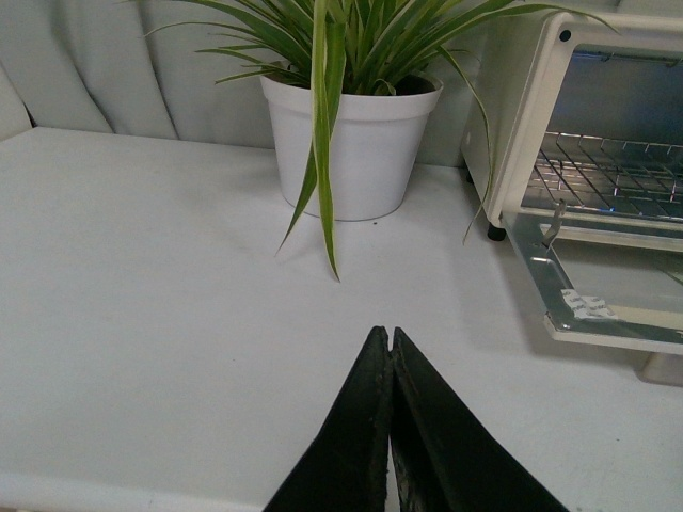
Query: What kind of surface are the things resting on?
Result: They are resting on a plain, smooth white surface.
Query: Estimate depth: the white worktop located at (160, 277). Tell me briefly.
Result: 35.2 centimetres from the camera.
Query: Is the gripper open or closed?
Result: Closed, or very nearly so.
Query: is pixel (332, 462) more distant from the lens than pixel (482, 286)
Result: no
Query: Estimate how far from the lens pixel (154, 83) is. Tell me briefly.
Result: Roughly 55.2 centimetres.
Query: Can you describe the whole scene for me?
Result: A leafy green plant in a white pot stands near the back of a white surface, in front of a light grey curtain-like backdrop. To the right is a small white toaster oven with its door hanging open and a wire rack inside. The dark fingers of a gripper reach in from the bottom of the photo.
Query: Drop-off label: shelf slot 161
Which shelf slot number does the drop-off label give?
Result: Slot 161
